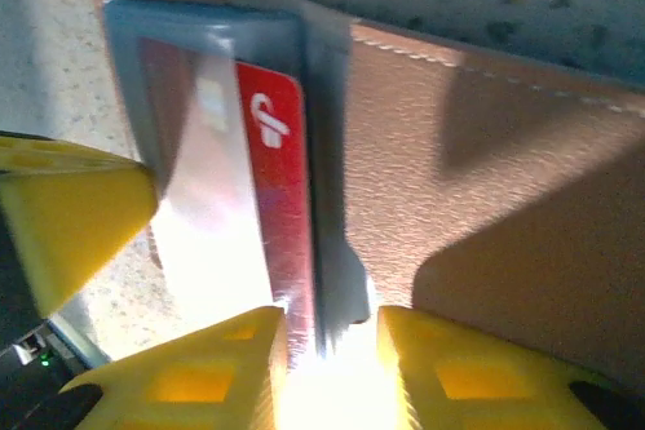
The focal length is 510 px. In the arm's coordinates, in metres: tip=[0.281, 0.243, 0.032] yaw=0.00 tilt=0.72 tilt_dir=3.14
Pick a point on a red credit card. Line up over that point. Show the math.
Red credit card: pixel (277, 163)
Going straight down, the gripper lands at: (365, 301)
Offset right in the image: about -0.018 m
Offset up in the image: about 0.027 m
Image right, in the arm's axes = (cos(yaw), sin(yaw)) = (cos(0.00), sin(0.00)) = (1.000, 0.000)
Image up, in the arm's axes = (-sin(yaw), cos(yaw)) = (0.000, 1.000)
Move = offset right * image right + offset up * image up = -0.018 * (1.000, 0.000) + 0.027 * (0.000, 1.000) = (-0.018, 0.027) m
Target = tip + move = (0.281, 0.243) + (-0.018, 0.027) = (0.263, 0.270) m
Length of the move = sqrt((-0.018)^2 + 0.027^2) = 0.032 m
Lined up before the move (within 0.02 m)? 0.032 >= 0.02, so no
